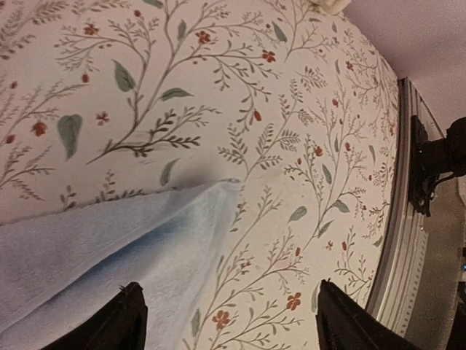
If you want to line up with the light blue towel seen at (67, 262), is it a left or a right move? left
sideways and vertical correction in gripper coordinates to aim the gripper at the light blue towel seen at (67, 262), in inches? left 4.3 inches, then down 1.0 inches
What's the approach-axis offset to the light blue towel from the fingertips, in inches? 1.3 inches
